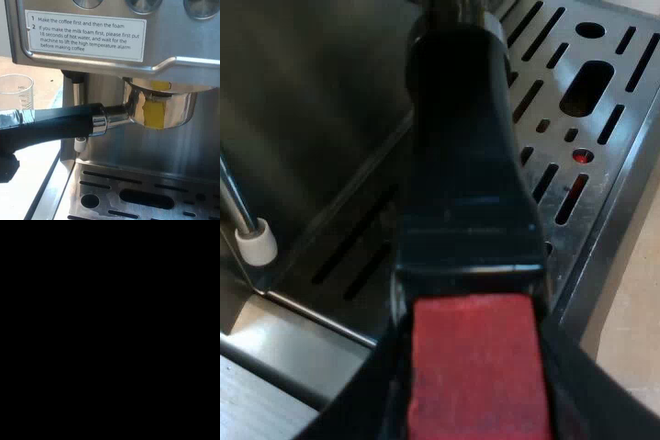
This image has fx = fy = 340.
**Question:** How much more remote from the camera is the drip tray near (62, 214) than the coffee machine near (133, 12), in cm? A rough figure will do.
**Answer:** About 14 cm.

**Question:** Work out whether the point at (81, 82) or the handle near (50, 124) is the more distant one.
**Answer:** The point at (81, 82).

**Question:** How far is the point at (189, 10) from where the picture was taken, in cm? A rough figure will do.
**Answer:** About 18 cm.

